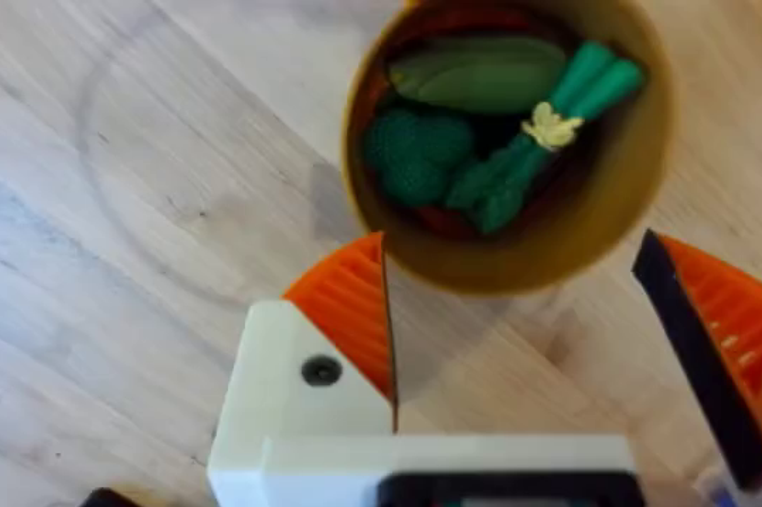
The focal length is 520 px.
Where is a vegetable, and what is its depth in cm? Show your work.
Pixel: (534, 128)
Endpoints: (469, 214), (618, 58)
Size in the image = √((618 - 469)² + (214 - 58)²) = 216 px
Physical size ≈ 10.2 cm
Depth = focal length × physical size / size in the image = 520 × 10.2 / 216 = 24.6 cm
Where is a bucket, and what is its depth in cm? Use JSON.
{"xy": [507, 142], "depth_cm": 27.5}
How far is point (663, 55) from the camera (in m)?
0.214
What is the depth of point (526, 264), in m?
0.267
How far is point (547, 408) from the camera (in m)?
0.360
